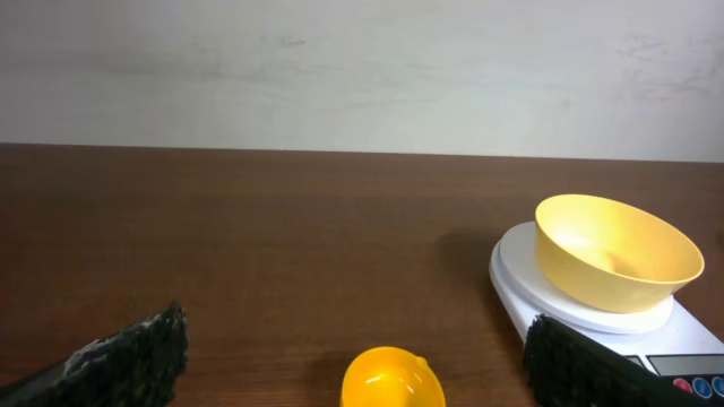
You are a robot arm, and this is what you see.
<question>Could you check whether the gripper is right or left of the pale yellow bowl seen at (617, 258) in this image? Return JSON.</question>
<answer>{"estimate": "left"}</answer>
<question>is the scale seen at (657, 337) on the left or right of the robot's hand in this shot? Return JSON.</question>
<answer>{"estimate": "right"}</answer>
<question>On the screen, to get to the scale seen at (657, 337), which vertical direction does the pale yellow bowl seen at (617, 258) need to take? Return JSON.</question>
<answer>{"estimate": "down"}</answer>
